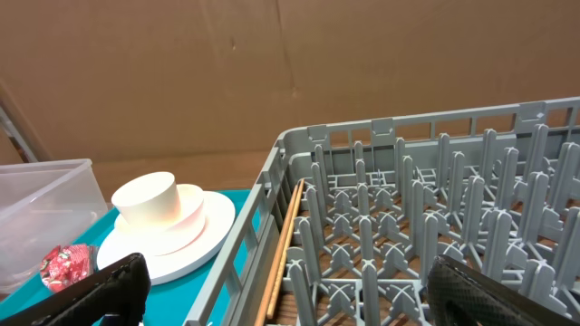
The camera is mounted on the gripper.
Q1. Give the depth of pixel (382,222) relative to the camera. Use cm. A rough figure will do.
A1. 34 cm

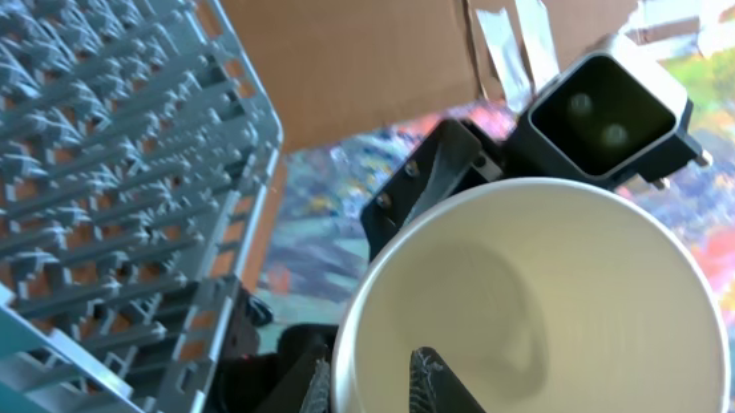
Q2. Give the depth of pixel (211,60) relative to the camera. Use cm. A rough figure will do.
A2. 61 cm

